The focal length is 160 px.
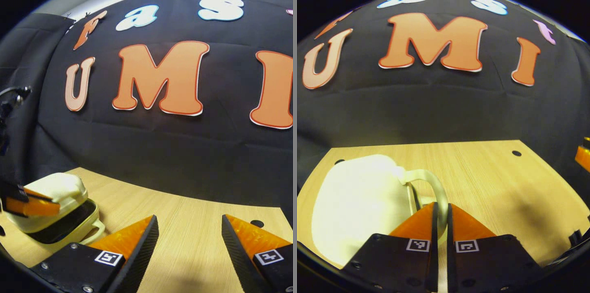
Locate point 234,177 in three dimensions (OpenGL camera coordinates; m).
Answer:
(0.295, -0.124, -0.464)

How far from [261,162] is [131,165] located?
49.7 centimetres

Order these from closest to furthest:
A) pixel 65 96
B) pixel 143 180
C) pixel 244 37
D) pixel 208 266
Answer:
1. pixel 208 266
2. pixel 244 37
3. pixel 143 180
4. pixel 65 96

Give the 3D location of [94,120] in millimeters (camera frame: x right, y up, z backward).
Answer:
(-245, 131, -684)

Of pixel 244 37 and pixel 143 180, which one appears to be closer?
pixel 244 37

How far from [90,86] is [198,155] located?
589 millimetres

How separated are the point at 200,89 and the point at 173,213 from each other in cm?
48.0

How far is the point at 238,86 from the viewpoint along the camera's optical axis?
0.382m

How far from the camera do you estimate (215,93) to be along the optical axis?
42.1 cm

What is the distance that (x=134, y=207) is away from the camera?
1.777 feet

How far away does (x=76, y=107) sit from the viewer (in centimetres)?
72.7

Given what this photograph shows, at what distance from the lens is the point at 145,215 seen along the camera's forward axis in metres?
0.493

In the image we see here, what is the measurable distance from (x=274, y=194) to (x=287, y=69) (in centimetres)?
51.0

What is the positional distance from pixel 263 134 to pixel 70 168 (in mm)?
985

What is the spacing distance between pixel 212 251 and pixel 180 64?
643 mm

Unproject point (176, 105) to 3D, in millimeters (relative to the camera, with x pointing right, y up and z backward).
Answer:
(90, 152, -487)

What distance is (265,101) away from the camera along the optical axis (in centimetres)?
35.3

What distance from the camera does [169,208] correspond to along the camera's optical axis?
526 millimetres

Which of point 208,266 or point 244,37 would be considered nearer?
point 208,266

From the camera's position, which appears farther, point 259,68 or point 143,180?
point 143,180

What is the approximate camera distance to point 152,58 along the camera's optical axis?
1.598ft

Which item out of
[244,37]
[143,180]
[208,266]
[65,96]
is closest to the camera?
[208,266]

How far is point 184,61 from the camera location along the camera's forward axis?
0.436 metres
